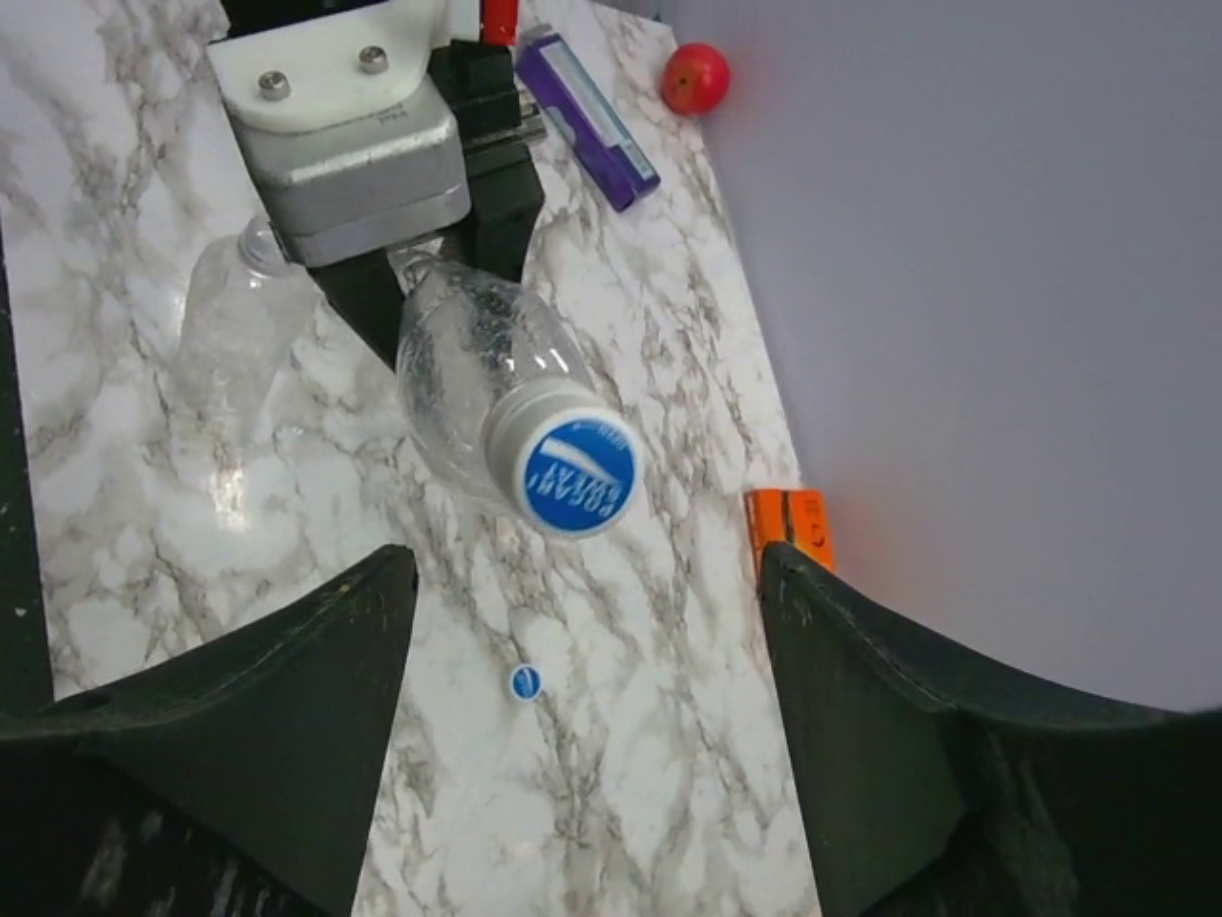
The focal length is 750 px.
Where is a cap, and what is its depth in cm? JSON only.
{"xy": [562, 457], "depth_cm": 15.1}
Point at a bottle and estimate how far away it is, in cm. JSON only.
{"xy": [510, 425], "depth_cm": 15.7}
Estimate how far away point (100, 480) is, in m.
0.487
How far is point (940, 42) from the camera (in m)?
0.693
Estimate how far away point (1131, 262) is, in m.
0.589
